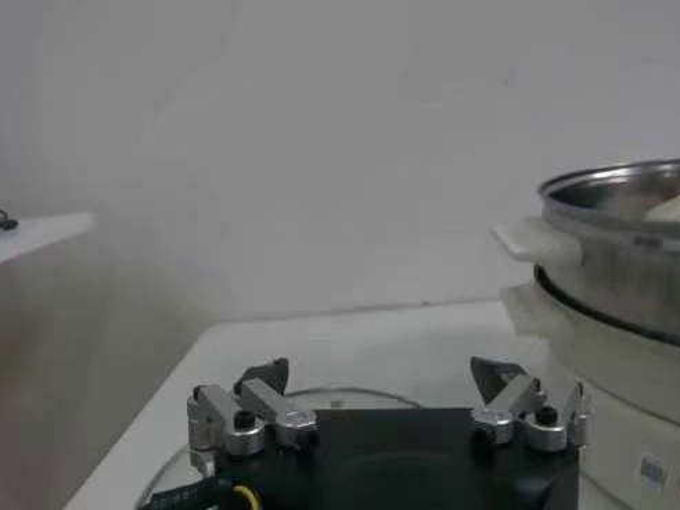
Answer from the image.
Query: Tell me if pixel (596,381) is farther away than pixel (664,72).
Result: no
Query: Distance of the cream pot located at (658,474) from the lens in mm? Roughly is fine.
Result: around 273 mm
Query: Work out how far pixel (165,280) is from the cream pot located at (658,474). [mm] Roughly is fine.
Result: around 661 mm
